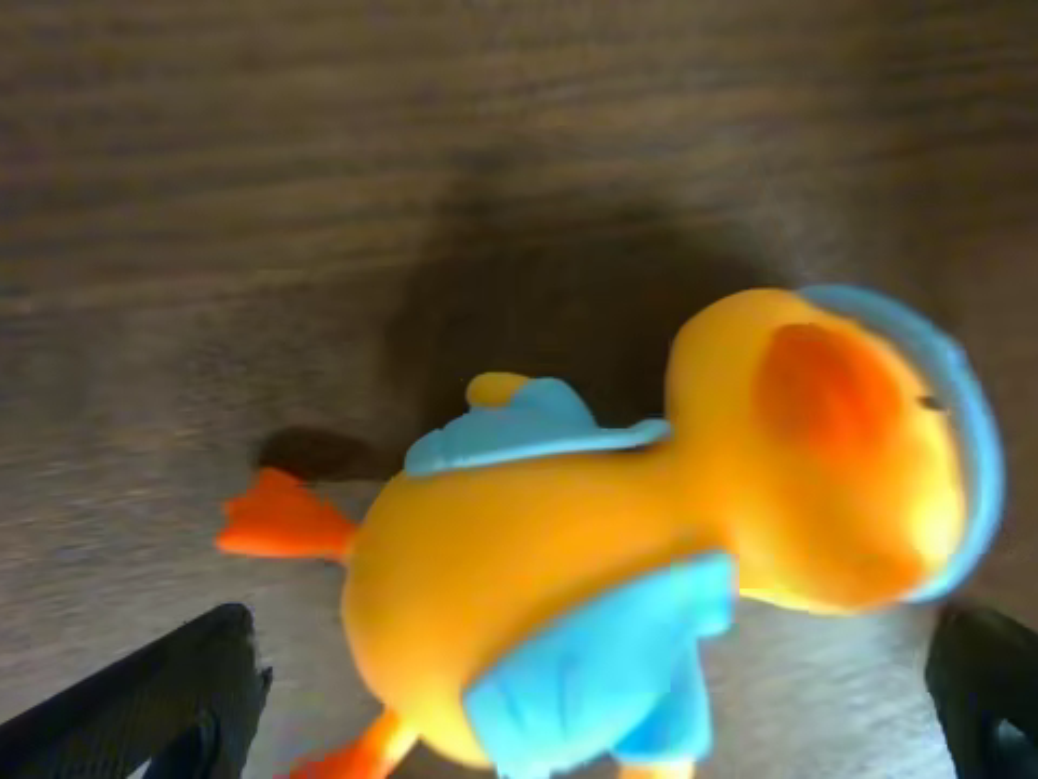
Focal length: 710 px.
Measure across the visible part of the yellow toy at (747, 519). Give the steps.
True size ~ 9.7 cm
Opposite edges: (352, 655), (995, 435)
Apparent size = sqrt((995 - 352)**2 + (655 - 435)**2) = 680 px
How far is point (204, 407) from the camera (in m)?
0.12
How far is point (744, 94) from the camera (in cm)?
13.2
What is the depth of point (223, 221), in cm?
11.9
